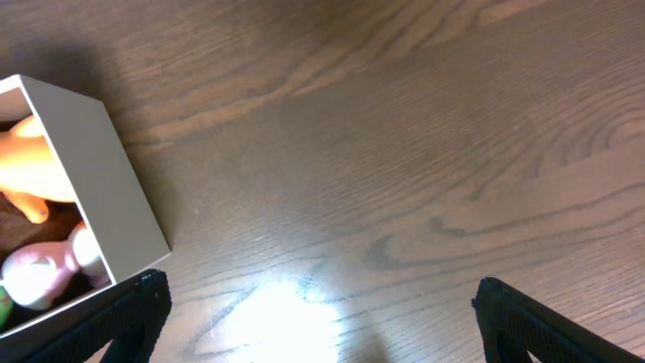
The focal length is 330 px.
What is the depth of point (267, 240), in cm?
36.2
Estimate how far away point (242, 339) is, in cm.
36.4
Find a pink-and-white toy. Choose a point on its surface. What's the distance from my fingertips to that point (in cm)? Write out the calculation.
Where the fingertips would meet: at (318, 300), depth ≈ 9.5 cm
Pink-and-white toy: at (41, 266), depth ≈ 28.2 cm
Forward = object depth - fingertip depth = 28.2 - 9.5 = 18.7 cm
Right of the fingertips ≈ -24.1 cm
Down from the fingertips ≈ 4.1 cm
Distance = sqrt(forward^2 + right^2 + down^2) = sqrt(18.7^2 + (-24.1)^2 + 4.1^2) = 30.8 cm
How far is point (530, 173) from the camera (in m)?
0.366
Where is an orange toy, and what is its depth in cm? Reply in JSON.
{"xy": [34, 182], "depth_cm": 29.3}
